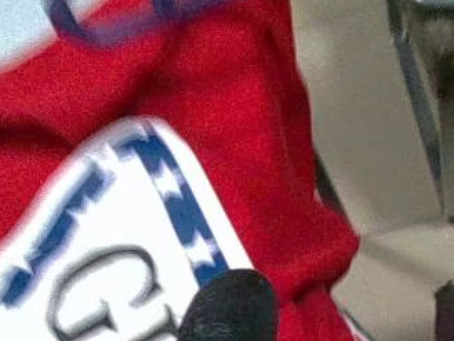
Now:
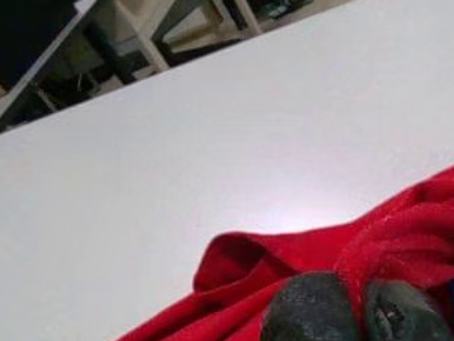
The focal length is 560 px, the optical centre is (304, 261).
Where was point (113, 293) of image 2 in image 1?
out of view
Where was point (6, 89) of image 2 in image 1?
out of view
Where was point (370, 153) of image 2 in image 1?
out of view
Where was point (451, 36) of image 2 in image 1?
out of view
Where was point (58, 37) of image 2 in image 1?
out of view
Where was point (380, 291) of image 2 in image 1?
on the gripper
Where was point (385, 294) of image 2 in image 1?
on the gripper
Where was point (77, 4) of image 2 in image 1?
out of view
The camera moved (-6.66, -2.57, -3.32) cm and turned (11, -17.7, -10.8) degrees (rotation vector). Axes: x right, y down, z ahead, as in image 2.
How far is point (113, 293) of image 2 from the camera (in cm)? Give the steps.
In image 1: out of view, so can't triangulate
Estimated depth ≈ 41.6 cm
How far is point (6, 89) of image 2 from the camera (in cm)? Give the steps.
In image 1: out of view, so can't triangulate
Estimated depth ≈ 86.9 cm
